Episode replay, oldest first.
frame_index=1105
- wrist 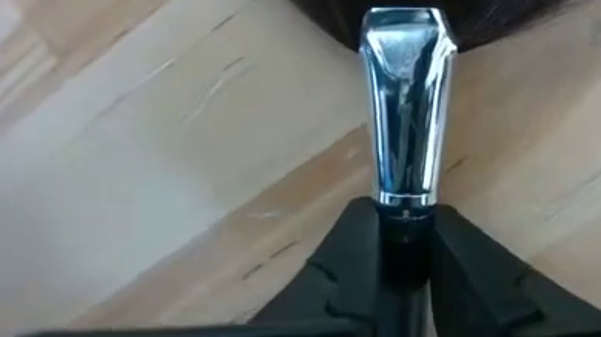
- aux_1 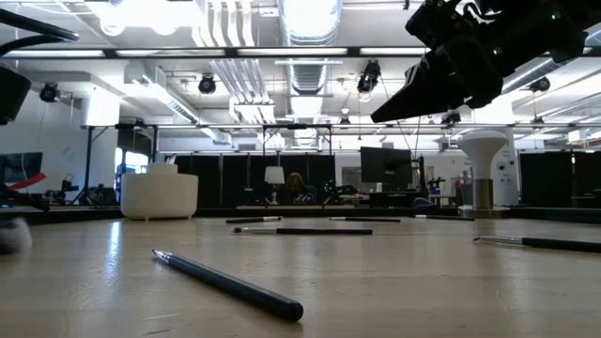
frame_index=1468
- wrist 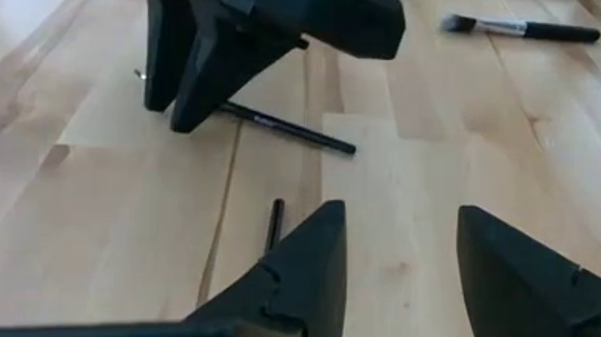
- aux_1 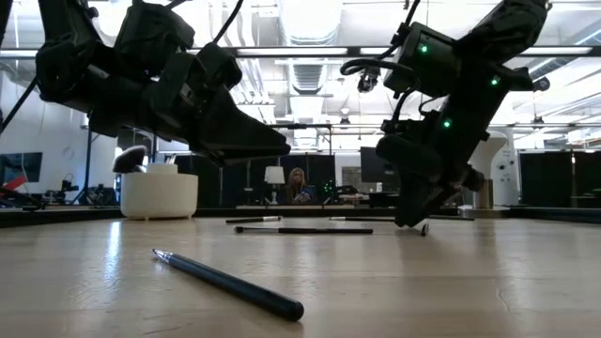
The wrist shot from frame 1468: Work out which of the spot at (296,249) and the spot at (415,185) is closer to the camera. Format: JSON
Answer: {"value": "spot at (296,249)"}
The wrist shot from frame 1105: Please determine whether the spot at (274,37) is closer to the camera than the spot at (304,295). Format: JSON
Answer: {"value": false}
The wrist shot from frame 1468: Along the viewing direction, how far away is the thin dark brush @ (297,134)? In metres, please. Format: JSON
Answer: {"value_m": 0.275}
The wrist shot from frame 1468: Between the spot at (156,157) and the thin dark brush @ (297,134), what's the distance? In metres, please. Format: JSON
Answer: {"value_m": 0.073}
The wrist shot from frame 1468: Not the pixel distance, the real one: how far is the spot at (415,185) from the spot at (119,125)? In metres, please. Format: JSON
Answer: {"value_m": 0.158}
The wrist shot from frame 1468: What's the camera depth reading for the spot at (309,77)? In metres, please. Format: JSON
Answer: {"value_m": 0.322}
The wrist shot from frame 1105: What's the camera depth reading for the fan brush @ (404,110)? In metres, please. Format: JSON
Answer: {"value_m": 0.088}
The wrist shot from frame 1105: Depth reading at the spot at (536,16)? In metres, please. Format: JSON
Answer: {"value_m": 0.085}
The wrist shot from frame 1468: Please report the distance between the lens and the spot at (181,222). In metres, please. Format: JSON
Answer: {"value_m": 0.226}
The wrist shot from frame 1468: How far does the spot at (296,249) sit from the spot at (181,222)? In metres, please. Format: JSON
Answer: {"value_m": 0.153}
